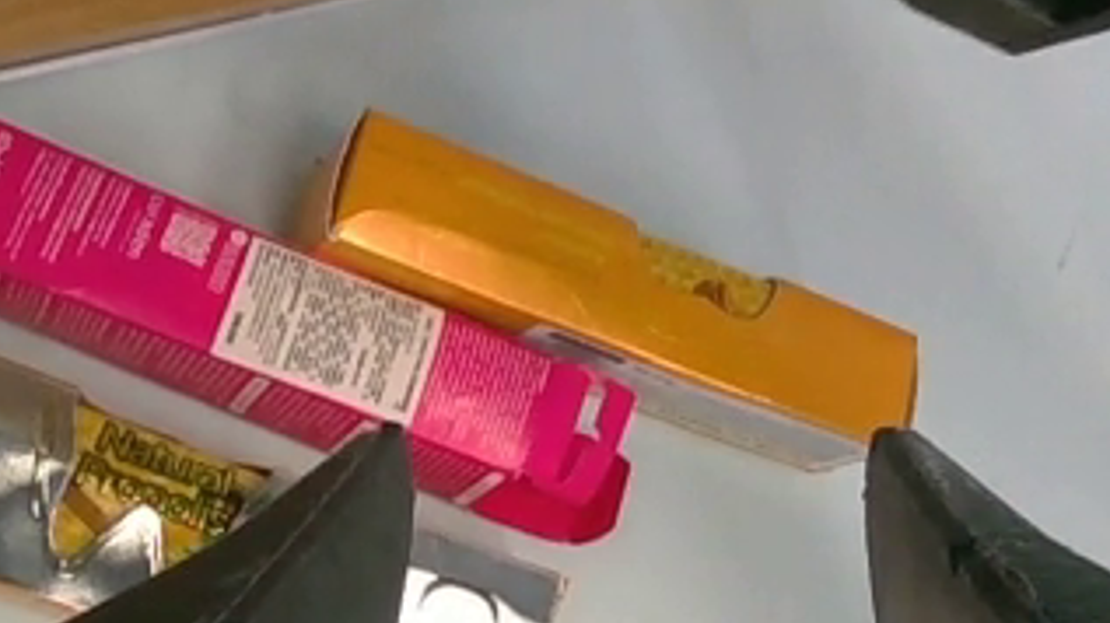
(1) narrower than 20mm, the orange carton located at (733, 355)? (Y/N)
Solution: N
